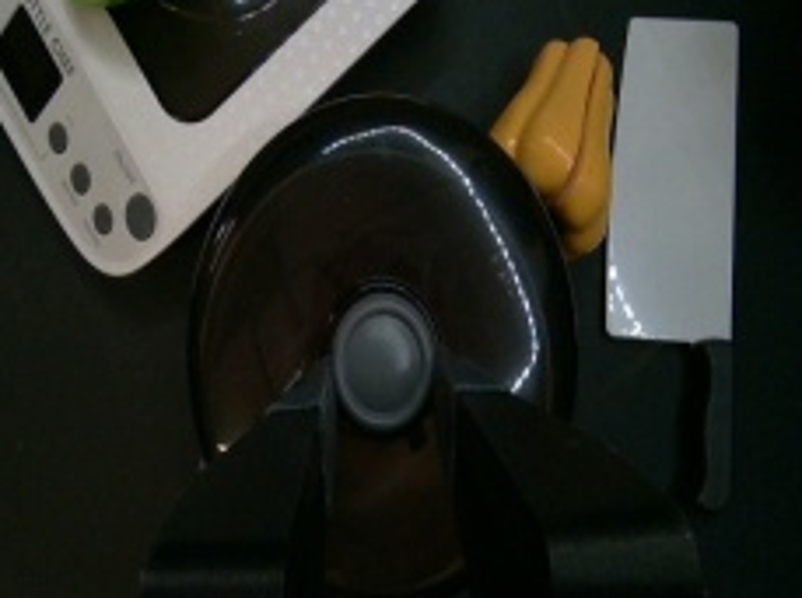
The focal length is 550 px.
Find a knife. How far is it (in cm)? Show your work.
Pixel: (674, 169)
Opposite edges: (607, 262), (729, 264)
Span in the image = √((729 − 607)² + (264 − 262)²) = 122 px
Actual span ≈ 5.3 cm
Distance = focal length × actual span ÷ span in the image = 550 × 5.3 ÷ 122 = 23.9 cm
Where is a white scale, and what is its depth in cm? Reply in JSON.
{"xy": [187, 29], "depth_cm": 21.6}
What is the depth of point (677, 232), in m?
0.234
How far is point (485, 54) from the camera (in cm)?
24.0
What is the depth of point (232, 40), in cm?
21.5
